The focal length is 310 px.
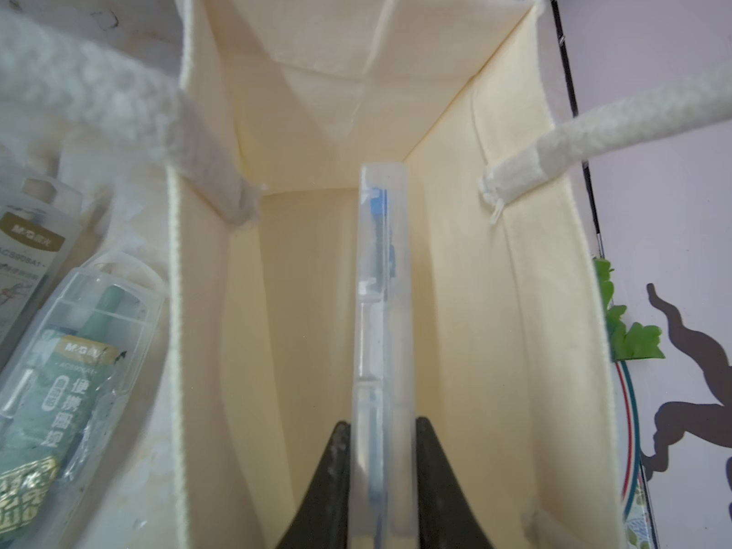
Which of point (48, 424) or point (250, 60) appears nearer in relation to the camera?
point (250, 60)

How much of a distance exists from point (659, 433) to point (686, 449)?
0.073 feet

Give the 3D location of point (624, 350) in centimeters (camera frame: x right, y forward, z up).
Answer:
(23.8, 27.0, -6.5)

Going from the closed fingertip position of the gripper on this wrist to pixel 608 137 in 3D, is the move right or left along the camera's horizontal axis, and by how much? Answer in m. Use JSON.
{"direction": "right", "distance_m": 0.057}

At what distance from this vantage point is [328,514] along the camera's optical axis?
0.064 meters

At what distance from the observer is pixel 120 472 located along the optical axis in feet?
0.514

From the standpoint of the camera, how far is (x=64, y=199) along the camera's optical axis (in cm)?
17.0

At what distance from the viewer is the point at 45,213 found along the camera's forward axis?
152mm

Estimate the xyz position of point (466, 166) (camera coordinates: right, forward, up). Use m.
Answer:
(0.044, 0.130, 0.044)

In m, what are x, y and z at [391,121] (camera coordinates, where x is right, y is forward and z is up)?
(0.012, 0.139, 0.066)

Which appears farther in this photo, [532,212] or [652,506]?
[652,506]

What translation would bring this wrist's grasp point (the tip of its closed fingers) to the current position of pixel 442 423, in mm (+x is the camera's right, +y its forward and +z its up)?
(31, 54, -20)

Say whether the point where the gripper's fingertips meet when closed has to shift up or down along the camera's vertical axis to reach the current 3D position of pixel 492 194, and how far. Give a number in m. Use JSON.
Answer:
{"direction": "up", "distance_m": 0.077}

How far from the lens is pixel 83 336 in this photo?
0.151 metres

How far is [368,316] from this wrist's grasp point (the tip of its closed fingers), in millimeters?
36

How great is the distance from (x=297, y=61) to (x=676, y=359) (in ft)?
1.455

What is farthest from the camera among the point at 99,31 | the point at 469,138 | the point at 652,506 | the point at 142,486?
the point at 652,506

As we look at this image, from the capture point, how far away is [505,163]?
0.348 ft

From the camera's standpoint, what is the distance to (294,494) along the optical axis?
0.580 ft

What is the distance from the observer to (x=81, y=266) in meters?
0.166

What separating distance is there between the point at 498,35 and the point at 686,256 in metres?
0.369

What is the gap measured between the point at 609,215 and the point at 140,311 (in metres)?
0.488

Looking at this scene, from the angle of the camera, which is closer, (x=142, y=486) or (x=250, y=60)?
(x=250, y=60)

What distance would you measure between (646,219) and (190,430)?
46.9 centimetres

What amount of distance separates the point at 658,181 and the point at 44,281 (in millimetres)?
536

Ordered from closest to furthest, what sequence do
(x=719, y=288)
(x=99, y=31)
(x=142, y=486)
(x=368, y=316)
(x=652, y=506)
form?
(x=368, y=316) → (x=142, y=486) → (x=99, y=31) → (x=719, y=288) → (x=652, y=506)

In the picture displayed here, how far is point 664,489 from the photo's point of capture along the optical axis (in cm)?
31.6
